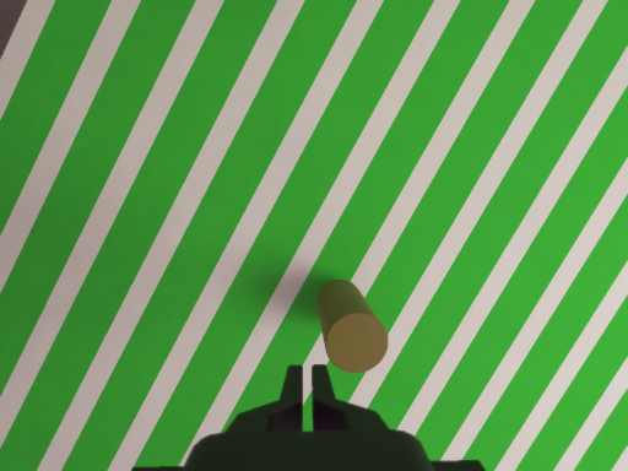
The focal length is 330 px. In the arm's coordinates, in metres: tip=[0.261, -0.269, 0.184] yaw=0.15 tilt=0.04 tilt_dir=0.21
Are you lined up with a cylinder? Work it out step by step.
Cylinder: at (350, 328)
Going straight down, the gripper lands at: (301, 307)
Gap right in the image ≈ 0.022 m
Gap up in the image ≈ 0.012 m (as if seen from straight overhead; perspective puts the point's pixel below the landing spot)
Image right, in the arm's axes = (cos(yaw), sin(yaw)) = (cos(0.15), sin(0.15)) = (0.989, 0.149)
Image up, in the arm's axes = (-sin(yaw), cos(yaw)) = (-0.149, 0.989)
Move = gap right * image right + gap up * image up = 0.022 * (0.989, 0.149) + 0.012 * (-0.149, 0.989) = (0.020, 0.015) m
Goal = tip + move = (0.261, -0.269) + (0.020, 0.015) = (0.281, -0.254) m
Distance to move = sqrt(0.020^2 + 0.015^2) = 0.025 m
Lined up (within 0.02 m)? 0.025 >= 0.02, so no
